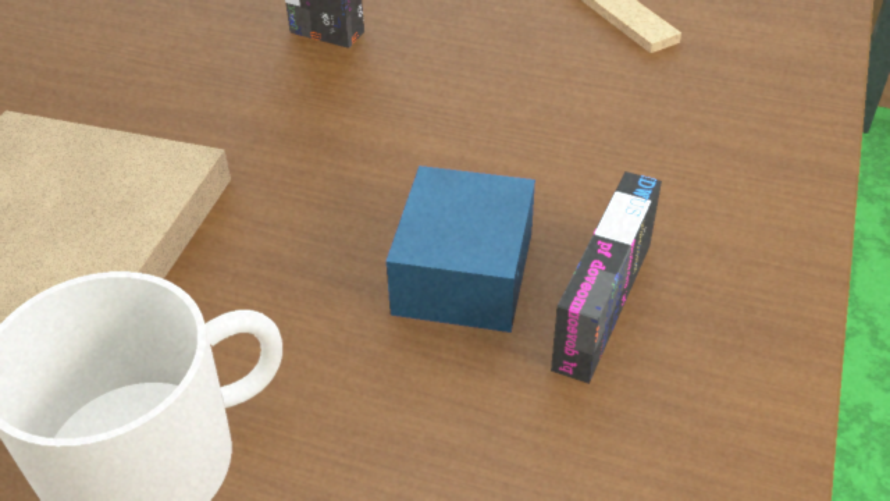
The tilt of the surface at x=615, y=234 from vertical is 90°.
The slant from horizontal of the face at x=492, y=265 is 0°.
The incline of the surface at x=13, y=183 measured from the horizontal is 0°.
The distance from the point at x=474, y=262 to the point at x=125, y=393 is 18.6 cm.
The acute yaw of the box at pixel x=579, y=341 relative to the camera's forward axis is 25°.
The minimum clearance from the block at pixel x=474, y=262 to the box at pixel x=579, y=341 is 2.8 cm.
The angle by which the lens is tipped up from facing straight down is 45°.
